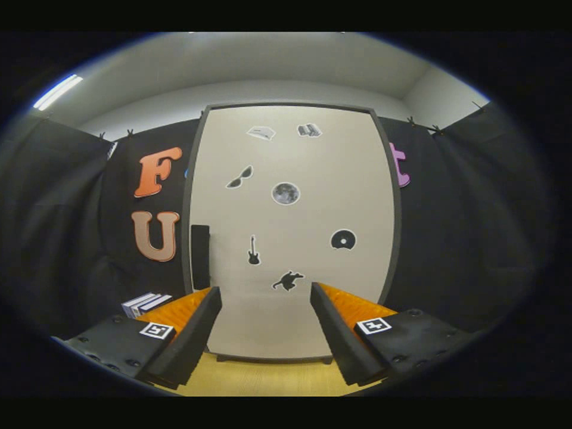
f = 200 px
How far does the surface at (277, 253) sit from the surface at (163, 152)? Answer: 0.982 meters
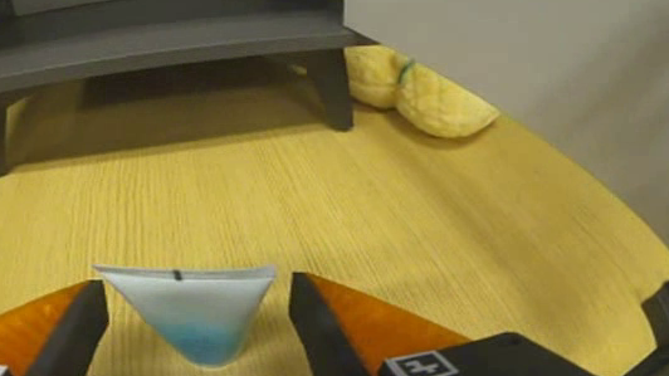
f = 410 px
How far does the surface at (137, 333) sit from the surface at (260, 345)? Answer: 0.070 meters
